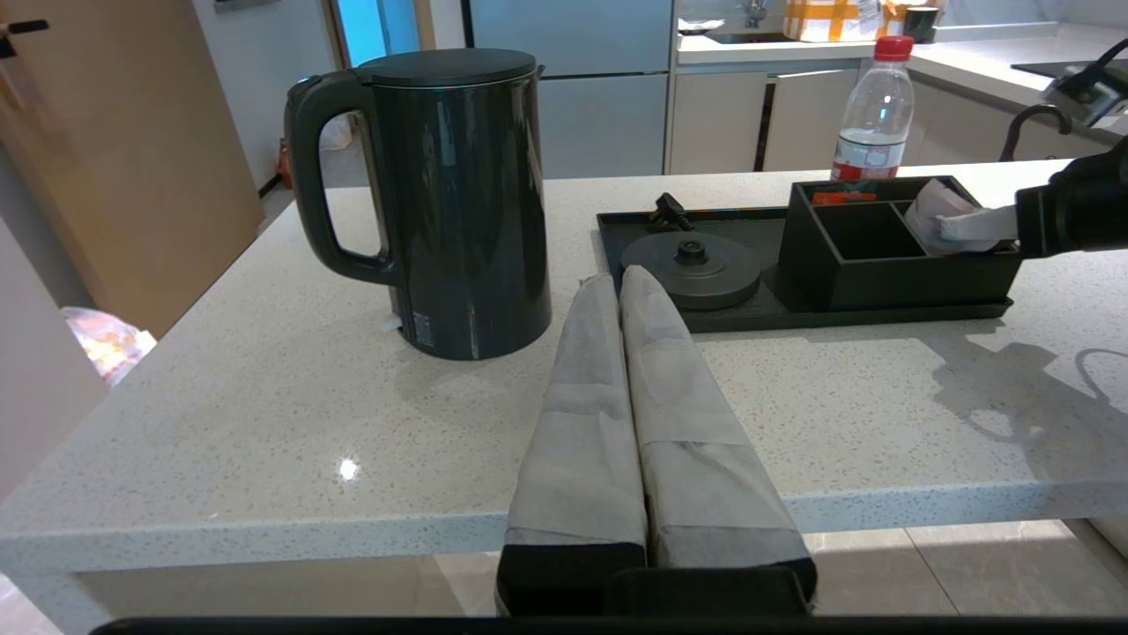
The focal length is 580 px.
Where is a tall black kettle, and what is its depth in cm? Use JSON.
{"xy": [444, 102], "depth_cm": 37.8}
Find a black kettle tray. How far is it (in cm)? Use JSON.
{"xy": [777, 310], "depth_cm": 54.0}
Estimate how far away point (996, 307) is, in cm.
51.5
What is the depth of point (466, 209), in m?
0.419
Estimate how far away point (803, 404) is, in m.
0.437
